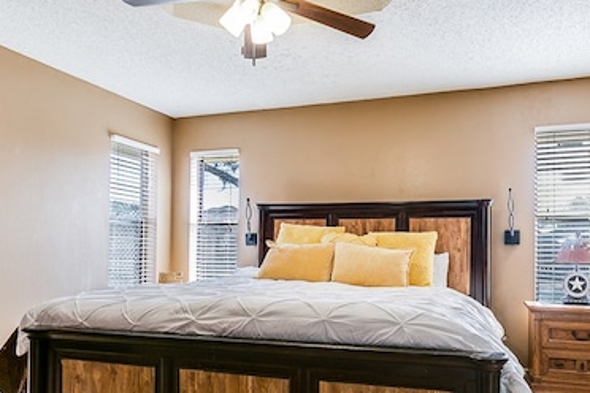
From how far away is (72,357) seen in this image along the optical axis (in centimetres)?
240

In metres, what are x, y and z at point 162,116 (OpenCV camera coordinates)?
(-1.43, -0.86, 5.71)

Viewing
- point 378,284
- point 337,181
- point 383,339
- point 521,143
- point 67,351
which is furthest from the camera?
point 337,181

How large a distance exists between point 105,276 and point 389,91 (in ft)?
10.7

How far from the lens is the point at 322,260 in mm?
3626

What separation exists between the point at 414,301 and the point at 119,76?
11.6 feet

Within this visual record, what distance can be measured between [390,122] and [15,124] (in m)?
3.16

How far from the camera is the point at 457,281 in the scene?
3.99m

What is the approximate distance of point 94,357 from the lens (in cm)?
235

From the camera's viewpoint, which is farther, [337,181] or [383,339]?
[337,181]

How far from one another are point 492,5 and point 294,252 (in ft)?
7.17

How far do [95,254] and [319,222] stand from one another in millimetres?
2113

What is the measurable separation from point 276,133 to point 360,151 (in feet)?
3.21

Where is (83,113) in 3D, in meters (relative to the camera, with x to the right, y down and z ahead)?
(-1.87, -0.72, 4.73)

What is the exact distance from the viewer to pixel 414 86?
4.41 m

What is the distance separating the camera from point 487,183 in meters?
4.22

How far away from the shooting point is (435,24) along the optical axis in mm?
3244

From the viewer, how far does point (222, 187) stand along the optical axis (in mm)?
5538

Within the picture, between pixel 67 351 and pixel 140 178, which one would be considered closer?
pixel 67 351

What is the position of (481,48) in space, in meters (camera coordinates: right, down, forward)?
(1.41, -1.11, 3.54)

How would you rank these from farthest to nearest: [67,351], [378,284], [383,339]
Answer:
[378,284], [67,351], [383,339]

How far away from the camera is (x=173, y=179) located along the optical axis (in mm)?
5728

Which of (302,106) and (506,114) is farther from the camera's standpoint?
(302,106)
